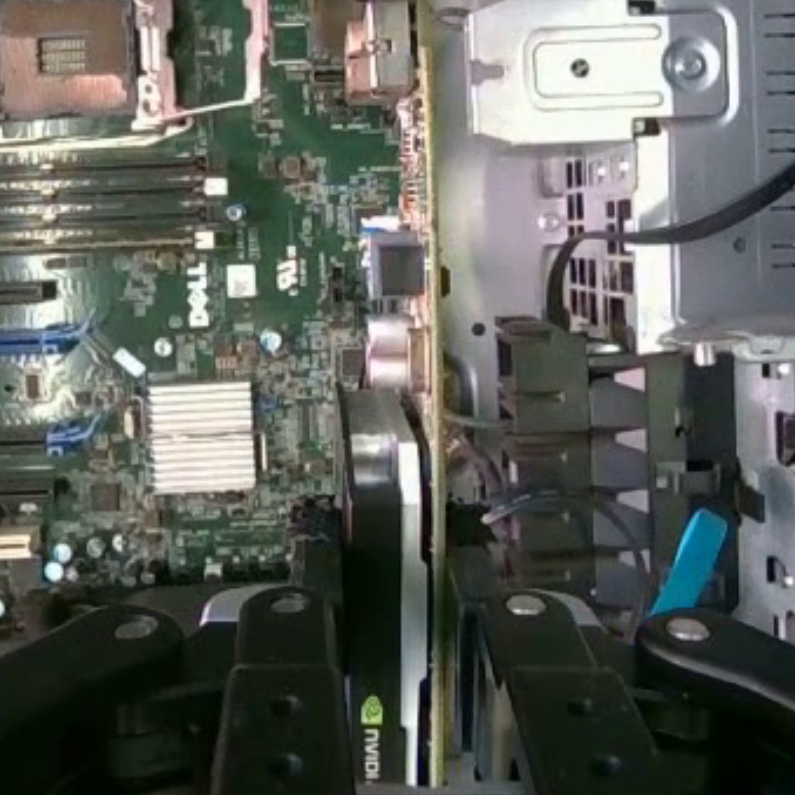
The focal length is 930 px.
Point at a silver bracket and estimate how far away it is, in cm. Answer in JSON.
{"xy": [568, 69], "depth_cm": 30.1}
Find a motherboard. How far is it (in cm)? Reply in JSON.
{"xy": [64, 226], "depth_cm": 37.6}
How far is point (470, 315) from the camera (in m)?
0.398
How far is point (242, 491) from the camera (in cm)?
38.3
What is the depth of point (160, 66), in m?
0.367
